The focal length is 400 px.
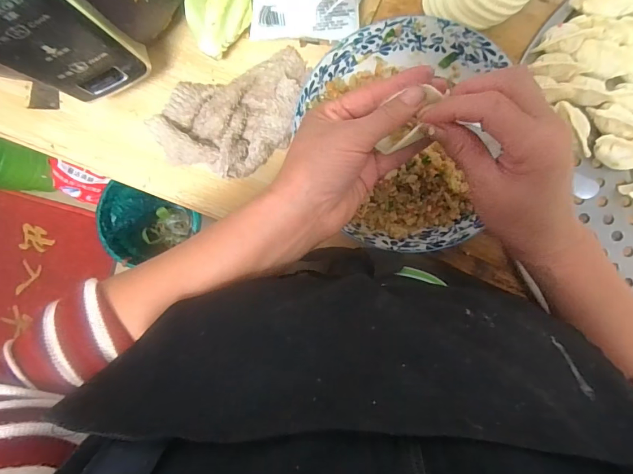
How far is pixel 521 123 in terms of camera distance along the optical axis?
0.779 ft

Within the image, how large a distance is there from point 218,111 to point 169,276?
21.1cm

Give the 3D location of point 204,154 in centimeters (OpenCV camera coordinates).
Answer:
(-10.9, -8.1, 39.0)

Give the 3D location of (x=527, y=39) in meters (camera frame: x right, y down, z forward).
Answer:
(0.196, -0.185, 0.382)

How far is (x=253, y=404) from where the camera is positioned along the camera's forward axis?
0.561 feet

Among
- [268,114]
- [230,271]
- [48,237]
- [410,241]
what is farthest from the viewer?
[48,237]

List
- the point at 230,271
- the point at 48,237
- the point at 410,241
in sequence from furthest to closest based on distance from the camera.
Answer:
the point at 48,237, the point at 410,241, the point at 230,271

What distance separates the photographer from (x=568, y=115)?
0.357m

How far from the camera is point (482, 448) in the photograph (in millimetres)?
149

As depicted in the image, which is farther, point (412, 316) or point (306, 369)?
point (412, 316)

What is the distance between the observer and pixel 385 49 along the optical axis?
37.2cm

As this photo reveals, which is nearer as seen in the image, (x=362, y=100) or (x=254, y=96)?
(x=362, y=100)

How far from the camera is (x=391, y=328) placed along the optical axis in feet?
0.679

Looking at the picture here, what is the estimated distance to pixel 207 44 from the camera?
1.276 feet

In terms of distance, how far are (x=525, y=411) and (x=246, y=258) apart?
16.8 cm

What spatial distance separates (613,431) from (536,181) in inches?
5.33

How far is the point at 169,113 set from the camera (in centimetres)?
40.9

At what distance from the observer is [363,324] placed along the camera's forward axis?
0.690 ft

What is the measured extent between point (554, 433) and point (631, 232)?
29.9 cm

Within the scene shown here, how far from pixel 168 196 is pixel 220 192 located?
56 millimetres

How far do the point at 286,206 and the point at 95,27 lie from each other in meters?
0.212

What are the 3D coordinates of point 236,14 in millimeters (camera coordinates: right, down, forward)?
(-77, -215, 387)
